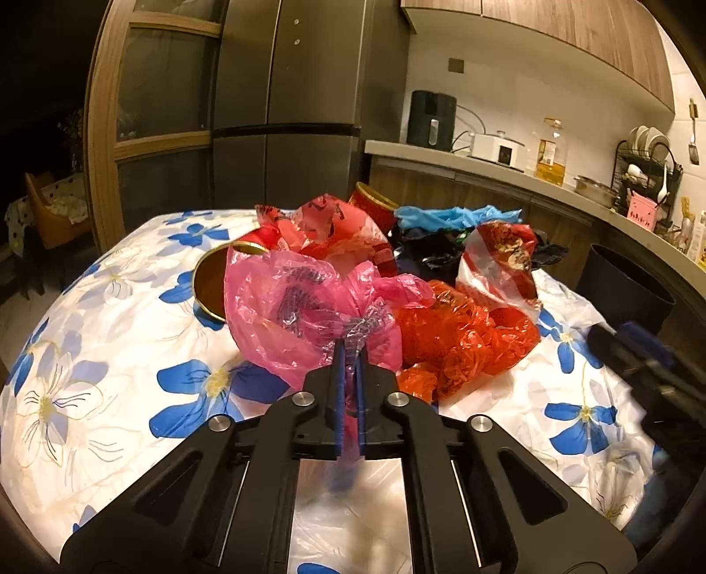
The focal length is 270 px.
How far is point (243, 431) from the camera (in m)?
0.069
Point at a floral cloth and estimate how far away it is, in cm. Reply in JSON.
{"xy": [138, 381], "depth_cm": 12.7}
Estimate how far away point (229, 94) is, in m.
0.881
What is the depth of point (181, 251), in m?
0.296
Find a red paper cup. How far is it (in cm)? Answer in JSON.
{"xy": [381, 208], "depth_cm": 23.1}
